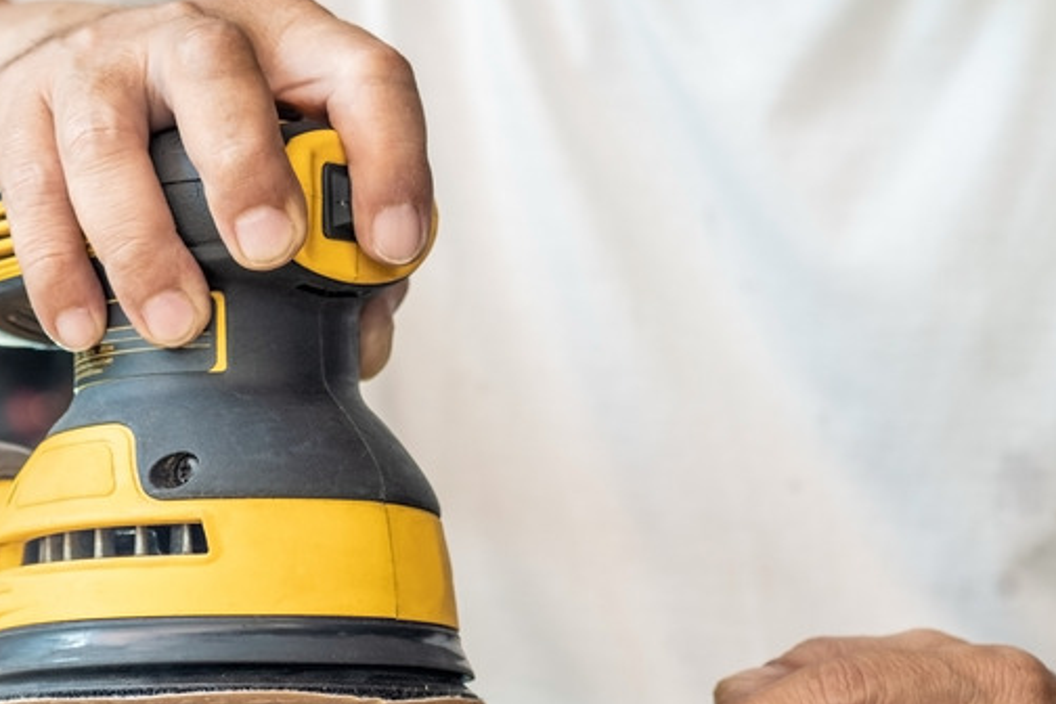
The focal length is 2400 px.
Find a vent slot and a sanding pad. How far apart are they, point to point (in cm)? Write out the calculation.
Vent slot: pixel (116, 543), depth ≈ 59.9 cm
Sanding pad: pixel (221, 667), depth ≈ 57.5 cm
Difference across the image ≈ 3.9 cm
Depth difference = 59.9 - 57.5 = 2.4 cm
Total distance = sqrt(difference across the image^2 + depth difference^2) = sqrt(3.9^2 + 2.4^2) = 4.6 cm
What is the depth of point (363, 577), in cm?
58.7
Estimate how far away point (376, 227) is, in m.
0.589
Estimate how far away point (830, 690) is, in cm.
56.7
